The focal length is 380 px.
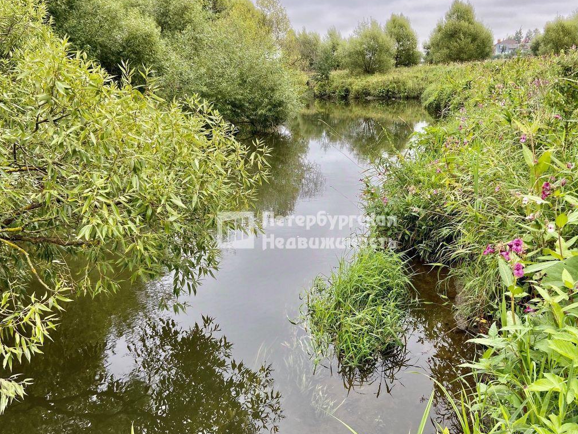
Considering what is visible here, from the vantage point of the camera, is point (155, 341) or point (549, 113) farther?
point (155, 341)

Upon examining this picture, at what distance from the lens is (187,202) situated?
3748mm

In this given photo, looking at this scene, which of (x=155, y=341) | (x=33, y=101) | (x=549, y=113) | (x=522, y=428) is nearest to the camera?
(x=522, y=428)

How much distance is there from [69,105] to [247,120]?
1298 cm

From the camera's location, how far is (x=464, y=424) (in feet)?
6.17

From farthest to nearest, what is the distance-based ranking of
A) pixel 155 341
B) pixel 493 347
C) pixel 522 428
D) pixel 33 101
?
1. pixel 155 341
2. pixel 33 101
3. pixel 493 347
4. pixel 522 428

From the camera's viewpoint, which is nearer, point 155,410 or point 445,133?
point 155,410

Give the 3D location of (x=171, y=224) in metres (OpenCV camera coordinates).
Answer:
(-1.04, 0.07, 3.45)

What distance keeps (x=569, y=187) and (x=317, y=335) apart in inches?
110

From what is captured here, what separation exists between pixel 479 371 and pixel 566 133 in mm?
2241

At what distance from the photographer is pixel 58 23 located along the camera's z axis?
12.6 m

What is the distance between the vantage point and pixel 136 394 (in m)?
3.65

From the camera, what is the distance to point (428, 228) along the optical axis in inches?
214

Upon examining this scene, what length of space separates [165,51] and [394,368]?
1429cm

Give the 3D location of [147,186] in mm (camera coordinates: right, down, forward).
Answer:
(-1115, -241, 3093)

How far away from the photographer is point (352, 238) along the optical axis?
6.66 metres

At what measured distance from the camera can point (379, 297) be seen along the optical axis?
4586 millimetres

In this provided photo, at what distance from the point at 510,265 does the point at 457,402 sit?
168cm

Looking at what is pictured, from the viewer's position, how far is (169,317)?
4.82 metres

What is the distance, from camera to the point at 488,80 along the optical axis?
8.89 meters

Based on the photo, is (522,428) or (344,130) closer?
(522,428)

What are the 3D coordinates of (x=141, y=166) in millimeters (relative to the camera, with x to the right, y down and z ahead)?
(-1163, -399, 3095)

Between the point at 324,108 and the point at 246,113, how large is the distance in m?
14.0
